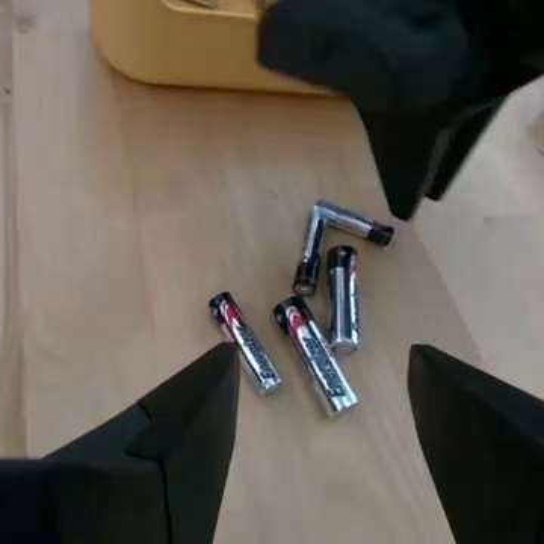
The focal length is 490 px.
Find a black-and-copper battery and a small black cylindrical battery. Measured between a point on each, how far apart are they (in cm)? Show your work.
Black-and-copper battery: pixel (225, 310), depth ≈ 19.0 cm
Small black cylindrical battery: pixel (343, 256), depth ≈ 21.6 cm
Gap in the image plane ≈ 5.4 cm
Depth gap = 21.6 - 19.0 = 2.6 cm
Distance = sqrt(gap in the image plane^2 + depth gap^2) = sqrt(5.4^2 + 2.6^2) = 6.0 cm
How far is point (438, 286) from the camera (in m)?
0.236
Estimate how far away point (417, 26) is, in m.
0.114
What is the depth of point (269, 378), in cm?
18.0
